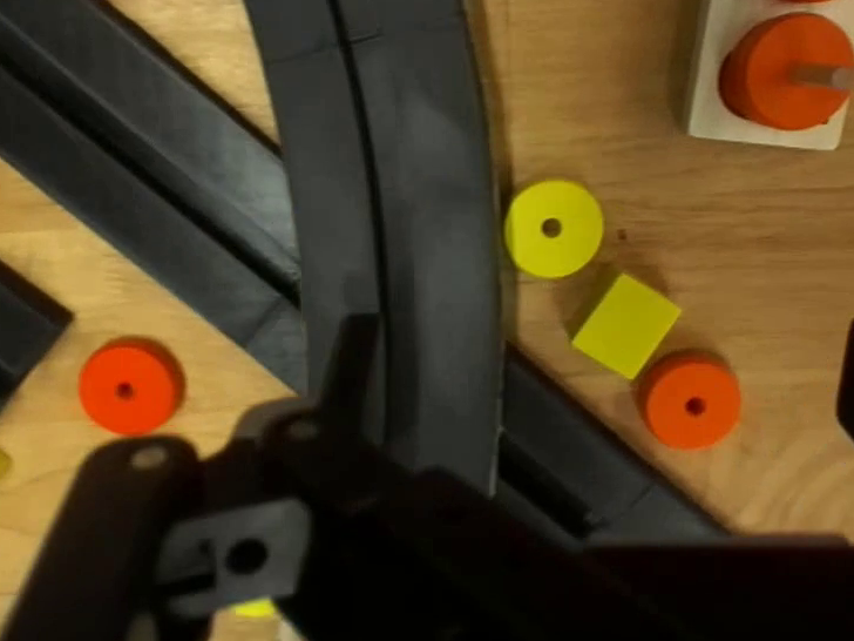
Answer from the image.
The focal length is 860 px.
(1) Work out how far the yellow cube @ (627, 326) is from the camera's viewpoint. Give it in m.
Solution: Around 0.317 m.
(2) Work out how far the curved black track @ (393, 98) is from the camera's viewpoint. Give it in m.
Solution: Around 0.268 m.
(3) Work out how far the straight black track @ (134, 146) is from the camera's viewpoint. Give it in m.
Solution: Around 0.312 m.
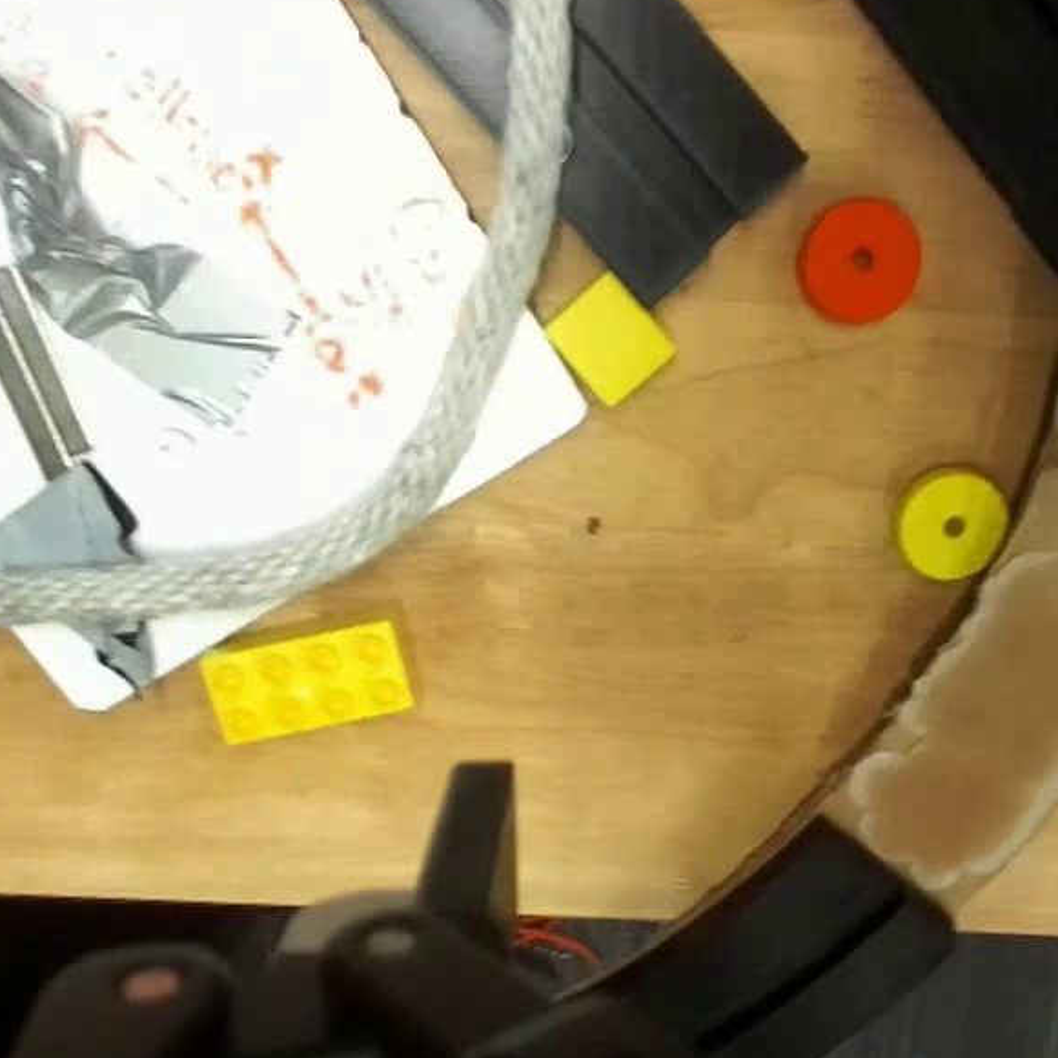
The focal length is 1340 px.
(4) Work out how far the yellow brick @ (305, 678) is from the camera's viewpoint. Give it in m.
Solution: Around 0.448 m.
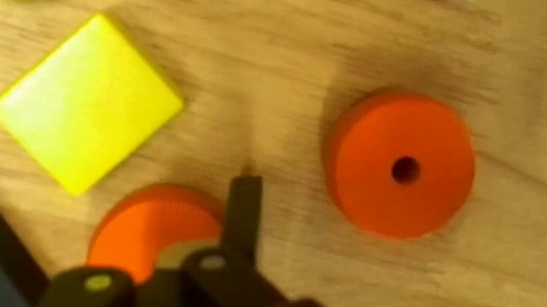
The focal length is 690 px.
(5) Work out how far the yellow block @ (87, 104) is from the camera's viewpoint. Give it in m.
Solution: Around 0.152 m.
